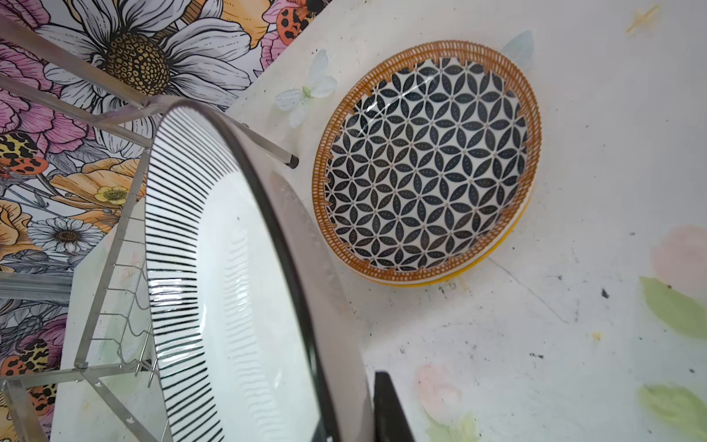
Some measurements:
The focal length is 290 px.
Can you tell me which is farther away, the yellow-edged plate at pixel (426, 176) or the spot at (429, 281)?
the yellow-edged plate at pixel (426, 176)

